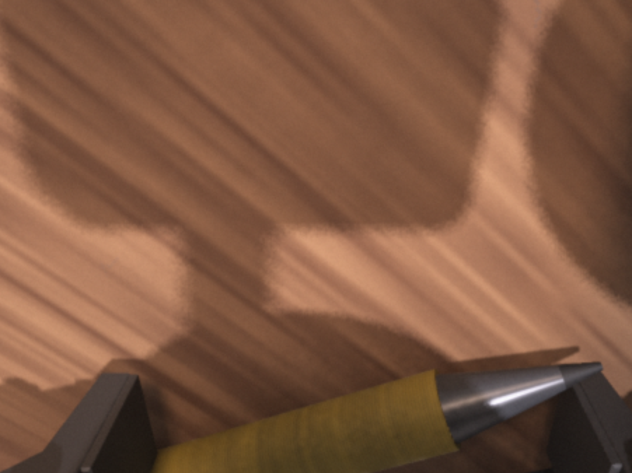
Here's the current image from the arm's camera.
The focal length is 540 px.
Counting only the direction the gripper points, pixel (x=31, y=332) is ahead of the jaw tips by 0.7 centimeters.
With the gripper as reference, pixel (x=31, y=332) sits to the left.
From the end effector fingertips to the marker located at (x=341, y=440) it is 0.8 centimeters.
